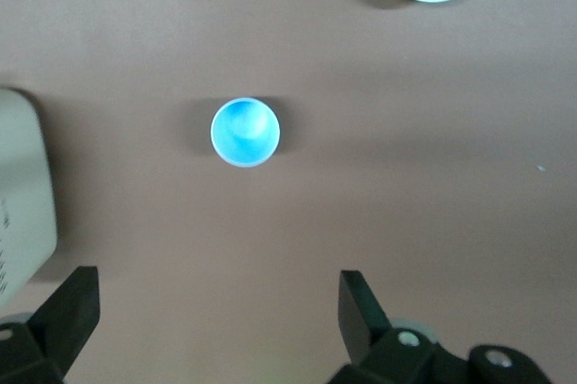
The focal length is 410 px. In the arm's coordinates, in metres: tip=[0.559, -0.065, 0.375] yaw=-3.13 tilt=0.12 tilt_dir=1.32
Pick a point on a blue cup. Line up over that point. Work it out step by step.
Blue cup: pixel (245, 125)
Going straight down, the gripper lands at: (246, 127)
Gap right in the image ≈ 0.000 m
Gap up in the image ≈ 0.002 m
Image right, in the arm's axes = (cos(yaw), sin(yaw)) = (cos(-3.13), sin(-3.13)) = (-1.000, -0.012)
Image up, in the arm's axes = (-sin(yaw), cos(yaw)) = (0.012, -1.000)
Move = gap right × image right + gap up × image up = 0.000 × (-1.000, -0.012) + 0.002 × (0.012, -1.000) = (0.000, -0.002) m
Goal = tip + move = (0.559, -0.065) + (0.000, -0.002) = (0.559, -0.067) m
Distance to move = √(0.000² + (-0.002)²) = 0.002 m
Lined up before moving (within 0.02 m)? 0.002 < 0.02, so yes
